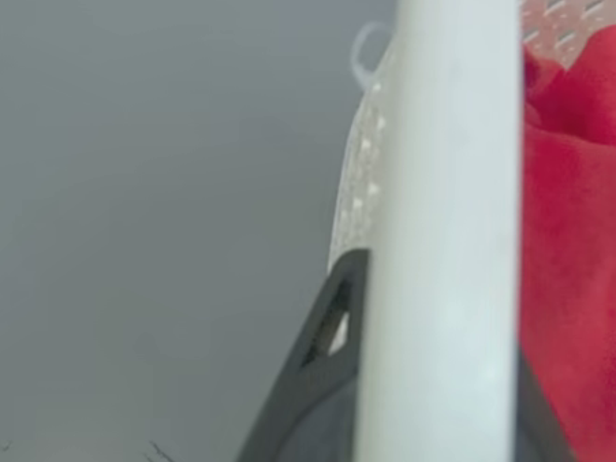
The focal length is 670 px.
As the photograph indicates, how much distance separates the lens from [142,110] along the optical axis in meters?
0.264

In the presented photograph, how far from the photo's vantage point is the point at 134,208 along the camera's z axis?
0.848ft

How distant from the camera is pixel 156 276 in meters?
0.255

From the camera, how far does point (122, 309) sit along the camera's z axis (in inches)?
9.88
